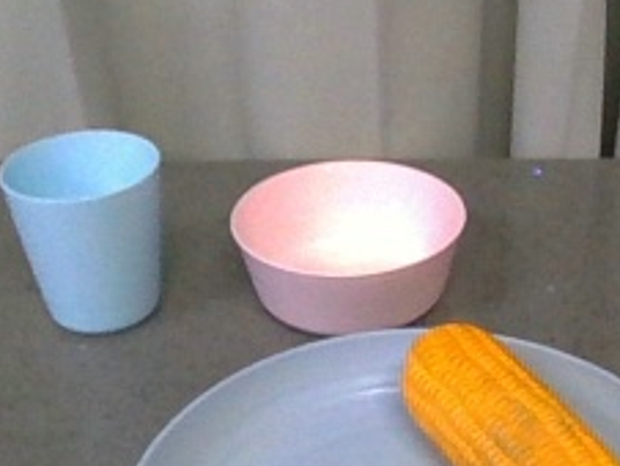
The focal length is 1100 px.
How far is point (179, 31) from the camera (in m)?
0.71
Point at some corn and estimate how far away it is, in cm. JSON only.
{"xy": [514, 439], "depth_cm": 40.9}
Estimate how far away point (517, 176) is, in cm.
71.1
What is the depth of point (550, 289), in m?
0.59
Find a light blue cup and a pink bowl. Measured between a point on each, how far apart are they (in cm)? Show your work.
Light blue cup: pixel (69, 231), depth ≈ 51.5 cm
Pink bowl: pixel (344, 239), depth ≈ 61.7 cm
Difference in the image plane ≈ 12.6 cm
Depth difference = 61.7 - 51.5 = 10.2 cm
Total distance = sqrt(difference in the image plane^2 + depth difference^2) = sqrt(12.6^2 + 10.2^2) = 16.2 cm
